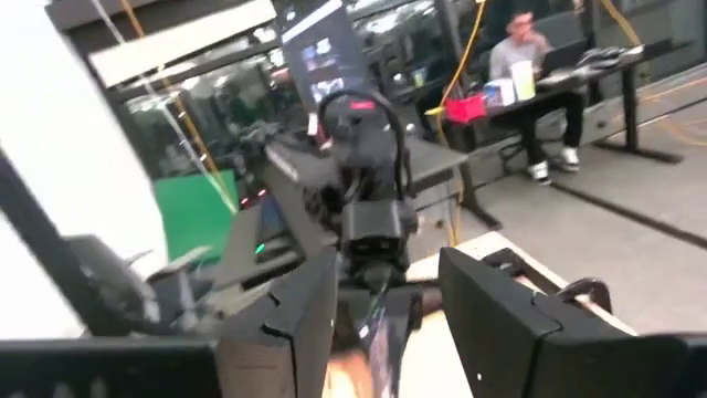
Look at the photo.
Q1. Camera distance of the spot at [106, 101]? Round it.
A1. 304 centimeters.

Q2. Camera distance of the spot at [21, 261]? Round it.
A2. 167 centimeters.

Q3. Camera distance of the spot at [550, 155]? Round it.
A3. 320 centimeters.

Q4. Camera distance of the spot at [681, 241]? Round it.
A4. 181 centimeters.

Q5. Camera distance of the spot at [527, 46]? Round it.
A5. 300 centimeters.

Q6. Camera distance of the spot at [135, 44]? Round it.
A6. 290 centimeters.

